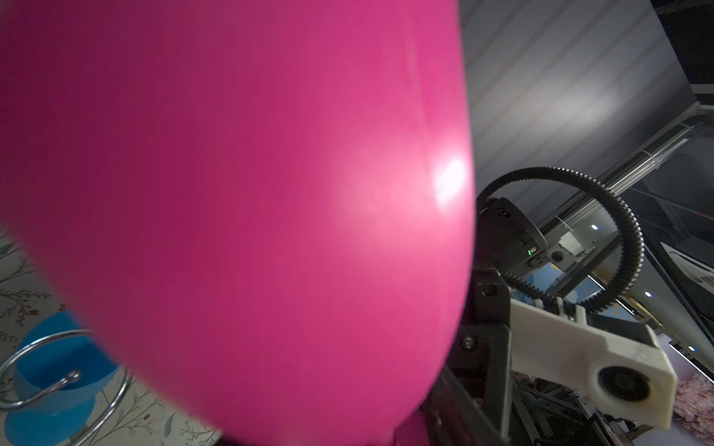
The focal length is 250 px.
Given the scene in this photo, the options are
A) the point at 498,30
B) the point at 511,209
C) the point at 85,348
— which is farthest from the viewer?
the point at 498,30

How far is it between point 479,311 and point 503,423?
54 millimetres

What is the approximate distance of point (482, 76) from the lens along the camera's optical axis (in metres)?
0.478

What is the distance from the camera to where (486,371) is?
14.2cm

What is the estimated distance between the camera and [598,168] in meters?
0.541

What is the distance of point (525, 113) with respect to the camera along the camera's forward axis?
1.646 feet

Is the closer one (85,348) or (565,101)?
(85,348)

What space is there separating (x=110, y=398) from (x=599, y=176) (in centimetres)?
96.8

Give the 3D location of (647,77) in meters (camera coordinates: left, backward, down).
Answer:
(-0.539, -0.465, -0.254)

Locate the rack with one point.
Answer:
(58, 387)

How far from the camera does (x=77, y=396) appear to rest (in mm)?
249

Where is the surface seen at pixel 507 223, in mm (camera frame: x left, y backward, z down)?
(-127, -212, 0)

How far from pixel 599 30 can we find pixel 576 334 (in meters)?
0.564

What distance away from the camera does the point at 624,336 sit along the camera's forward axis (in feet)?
0.458

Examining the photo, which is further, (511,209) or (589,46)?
(589,46)

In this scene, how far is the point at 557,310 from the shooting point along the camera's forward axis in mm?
159

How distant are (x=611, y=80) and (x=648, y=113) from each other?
10.8cm

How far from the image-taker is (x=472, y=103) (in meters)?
0.499
